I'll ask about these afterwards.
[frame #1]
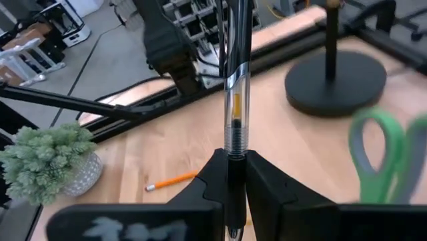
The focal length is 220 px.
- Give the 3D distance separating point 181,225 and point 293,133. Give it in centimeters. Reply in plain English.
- Best guess: 33.8cm.
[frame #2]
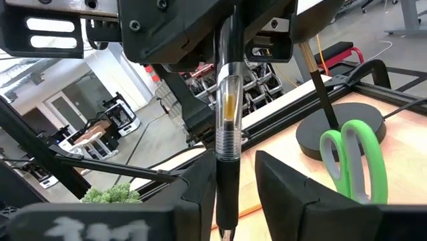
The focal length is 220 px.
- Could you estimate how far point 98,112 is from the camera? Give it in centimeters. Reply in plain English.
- Looks like 504.8cm.
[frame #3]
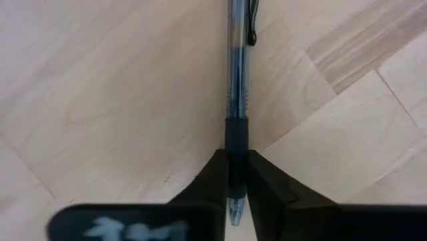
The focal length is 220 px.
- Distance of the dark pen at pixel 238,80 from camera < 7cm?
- No
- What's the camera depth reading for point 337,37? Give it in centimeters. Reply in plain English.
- Roughly 9.4cm from the viewpoint.
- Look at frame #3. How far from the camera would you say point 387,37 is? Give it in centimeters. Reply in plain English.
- Approximately 9.2cm.
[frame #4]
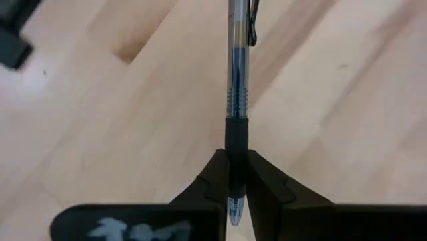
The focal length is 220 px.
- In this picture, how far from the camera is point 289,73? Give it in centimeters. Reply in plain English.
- About 15.8cm.
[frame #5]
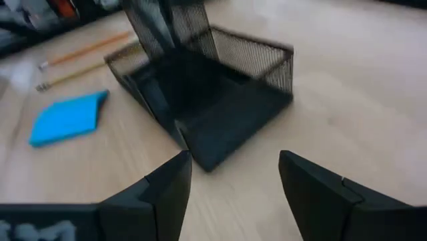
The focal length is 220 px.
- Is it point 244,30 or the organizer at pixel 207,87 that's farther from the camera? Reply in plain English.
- That would be point 244,30.
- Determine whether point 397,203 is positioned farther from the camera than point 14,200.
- No
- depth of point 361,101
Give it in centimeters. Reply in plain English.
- It's about 18.1cm away.
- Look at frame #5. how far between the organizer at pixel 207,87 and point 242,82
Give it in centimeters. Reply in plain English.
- The distance is about 3.9cm.
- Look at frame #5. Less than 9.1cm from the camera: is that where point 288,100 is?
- No
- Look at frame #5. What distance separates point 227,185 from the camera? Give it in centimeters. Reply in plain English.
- Approximately 15.6cm.
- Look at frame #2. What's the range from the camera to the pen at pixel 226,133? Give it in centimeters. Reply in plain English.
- It's about 9.5cm away.
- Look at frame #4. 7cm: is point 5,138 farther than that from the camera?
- Yes
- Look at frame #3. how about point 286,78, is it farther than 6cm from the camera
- Yes
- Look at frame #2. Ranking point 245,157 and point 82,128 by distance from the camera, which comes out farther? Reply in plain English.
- Point 82,128.
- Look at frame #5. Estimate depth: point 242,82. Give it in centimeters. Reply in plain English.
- Point 242,82 sits about 22.9cm away.
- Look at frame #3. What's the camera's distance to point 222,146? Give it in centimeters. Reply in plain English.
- It's roughly 10.4cm from the lens.
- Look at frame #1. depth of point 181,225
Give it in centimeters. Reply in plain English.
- Somewhere near 3.5cm.
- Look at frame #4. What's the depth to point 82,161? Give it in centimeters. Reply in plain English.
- The camera is 17.2cm from point 82,161.
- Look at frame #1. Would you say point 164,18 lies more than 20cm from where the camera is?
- Yes
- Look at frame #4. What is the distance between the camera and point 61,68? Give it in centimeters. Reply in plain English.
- Point 61,68 sits about 17.5cm away.
